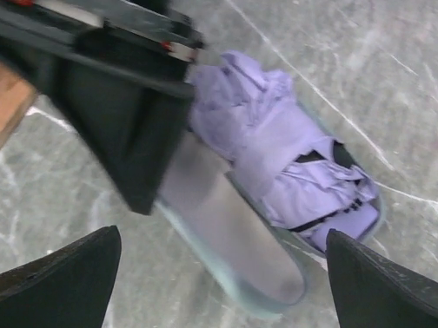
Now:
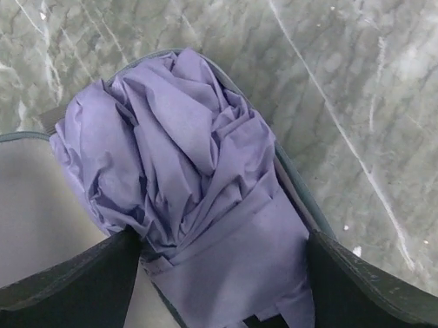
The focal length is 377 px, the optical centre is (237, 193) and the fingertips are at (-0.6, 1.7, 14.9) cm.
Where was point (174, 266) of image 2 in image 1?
[243, 149]
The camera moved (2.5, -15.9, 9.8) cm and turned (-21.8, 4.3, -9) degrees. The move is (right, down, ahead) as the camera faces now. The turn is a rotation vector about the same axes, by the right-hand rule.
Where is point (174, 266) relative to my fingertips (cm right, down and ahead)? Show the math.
Same point in image 1: (243, 149)
Lens distortion: small
Corrected for the turn = (243, 149) rotated by (21.8, -4.3, 9) degrees = (233, -11)
Shift in y = -11 − 266 = -277 px
Pixels from centre = -11 − 193 = -204 px
Depth = (focal length × move down − pixels from centre × move ahead) / shift = (377 × (-15.9) − (-204) × 9.8) / (-277) = (-5994.3 − (-1999.2)) / (-277) = -3995.1 / (-277) = 14.4 cm
Right of the camera = (x − centre x) × depth / focal length = (174 − 237) × 14.4 / 377 = -2.4 cm
Down from the camera = (y − centre y) × depth / focal length = (266 − 193) × 14.4 / 377 = 2.8 cm
Offset = (right, down, depth) − fingertips = (-2.4, 2.8, 14.4) − (-0.6, 1.7, 14.9) = (-1.8, 1.1, -0.5) cm
If I closed now, would that point be between the fingertips? yes
